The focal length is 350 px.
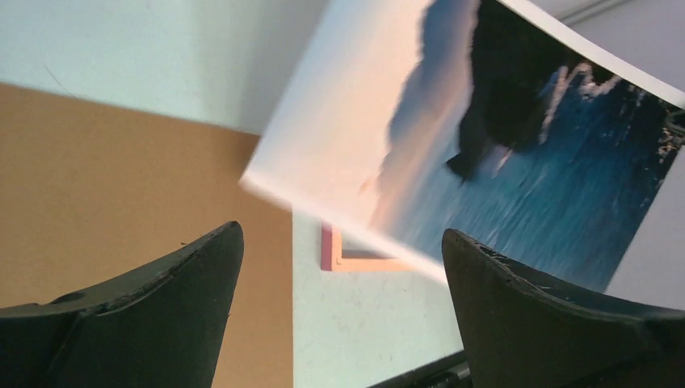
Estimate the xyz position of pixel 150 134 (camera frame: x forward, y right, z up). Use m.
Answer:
(0.317, -0.178, 0.056)

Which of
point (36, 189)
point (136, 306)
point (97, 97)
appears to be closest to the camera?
point (136, 306)

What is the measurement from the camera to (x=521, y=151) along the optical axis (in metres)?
0.339

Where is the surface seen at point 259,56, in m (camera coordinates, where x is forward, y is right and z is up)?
(0.404, -0.099, 0.163)

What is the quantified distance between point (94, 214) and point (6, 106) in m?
0.097

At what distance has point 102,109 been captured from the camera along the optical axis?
29.5 centimetres

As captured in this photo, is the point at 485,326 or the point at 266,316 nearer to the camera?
the point at 485,326

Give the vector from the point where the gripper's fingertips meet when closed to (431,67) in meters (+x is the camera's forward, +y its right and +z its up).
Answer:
(0.155, 0.078, 0.130)

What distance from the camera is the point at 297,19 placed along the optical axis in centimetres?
44.9

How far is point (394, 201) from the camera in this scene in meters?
0.318

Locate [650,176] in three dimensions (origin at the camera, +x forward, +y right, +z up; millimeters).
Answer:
(367, 327, 20)

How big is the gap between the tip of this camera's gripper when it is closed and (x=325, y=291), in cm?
29.1

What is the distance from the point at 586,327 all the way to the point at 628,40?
37.32 inches

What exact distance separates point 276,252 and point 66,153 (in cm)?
20.8

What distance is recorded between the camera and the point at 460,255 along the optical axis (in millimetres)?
126

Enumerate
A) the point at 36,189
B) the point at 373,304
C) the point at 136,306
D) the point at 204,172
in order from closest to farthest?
the point at 136,306 < the point at 36,189 < the point at 204,172 < the point at 373,304

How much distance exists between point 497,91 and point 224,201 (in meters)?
0.289

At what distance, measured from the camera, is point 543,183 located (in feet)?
1.138

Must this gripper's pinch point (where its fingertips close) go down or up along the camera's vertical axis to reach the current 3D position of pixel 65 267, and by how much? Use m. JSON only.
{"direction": "down", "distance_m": 0.038}

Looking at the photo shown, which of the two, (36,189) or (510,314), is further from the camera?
(36,189)

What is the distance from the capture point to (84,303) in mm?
72

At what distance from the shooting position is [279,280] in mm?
383

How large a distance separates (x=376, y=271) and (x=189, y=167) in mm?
277

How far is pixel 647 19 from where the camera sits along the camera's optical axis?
0.713 m

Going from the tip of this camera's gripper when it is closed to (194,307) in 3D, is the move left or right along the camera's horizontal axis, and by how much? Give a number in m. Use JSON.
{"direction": "left", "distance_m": 0.043}

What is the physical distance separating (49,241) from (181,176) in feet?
0.362

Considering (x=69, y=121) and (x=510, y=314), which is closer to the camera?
(x=510, y=314)
